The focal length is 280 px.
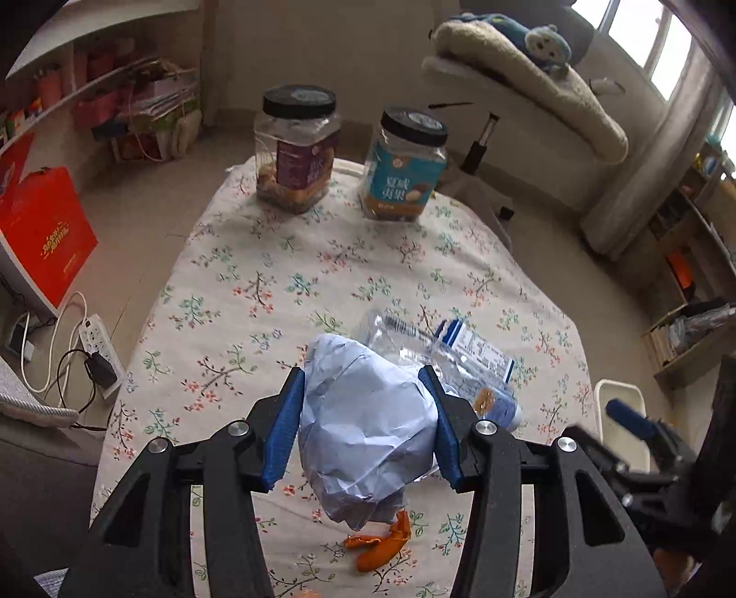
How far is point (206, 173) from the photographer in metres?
0.81

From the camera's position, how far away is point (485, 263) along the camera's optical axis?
404mm

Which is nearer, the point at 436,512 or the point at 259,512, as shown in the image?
the point at 259,512

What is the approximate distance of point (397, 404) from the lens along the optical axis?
9.1cm

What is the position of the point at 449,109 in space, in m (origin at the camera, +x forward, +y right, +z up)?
(0.961, 0.373, 0.835)

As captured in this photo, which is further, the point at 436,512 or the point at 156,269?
the point at 156,269

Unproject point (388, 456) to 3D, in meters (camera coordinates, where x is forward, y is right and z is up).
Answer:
(0.083, 0.008, -0.050)

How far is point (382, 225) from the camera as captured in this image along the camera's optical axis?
1.318 ft

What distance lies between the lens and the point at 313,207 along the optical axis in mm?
396

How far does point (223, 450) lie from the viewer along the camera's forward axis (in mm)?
63

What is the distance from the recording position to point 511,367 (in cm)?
30.0

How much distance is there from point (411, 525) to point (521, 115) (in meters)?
0.73

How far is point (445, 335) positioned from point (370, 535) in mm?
223

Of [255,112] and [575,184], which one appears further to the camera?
[575,184]

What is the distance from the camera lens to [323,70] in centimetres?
84.9

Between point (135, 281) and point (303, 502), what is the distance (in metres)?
0.65

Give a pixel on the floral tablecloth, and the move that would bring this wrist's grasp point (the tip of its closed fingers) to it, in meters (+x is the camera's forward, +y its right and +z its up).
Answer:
(285, 276), offset (0.191, -0.089, 0.067)

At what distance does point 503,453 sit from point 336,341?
0.07 metres
